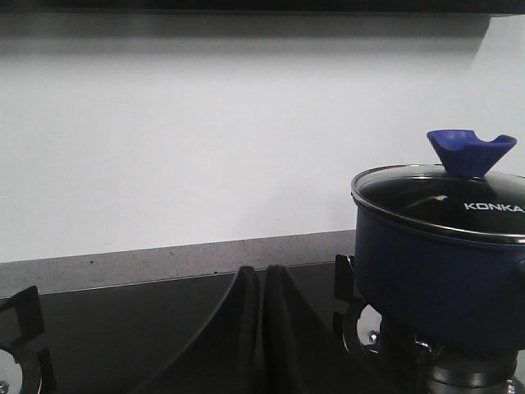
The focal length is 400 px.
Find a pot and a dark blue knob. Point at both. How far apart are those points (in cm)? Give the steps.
Pot: pixel (440, 263), depth ~ 26.0 cm
Dark blue knob: pixel (465, 156), depth ~ 29.6 cm
Offset across the image ~ 7.8 cm
Depth offset = 29.6 - 26.0 = 3.6 cm
Straight-line distance = sqrt(offset across the image**2 + depth offset**2) = sqrt(7.8**2 + 3.6**2) = 8.6 cm
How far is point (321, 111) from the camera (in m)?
0.558
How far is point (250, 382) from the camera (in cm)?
6.3
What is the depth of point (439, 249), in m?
0.258
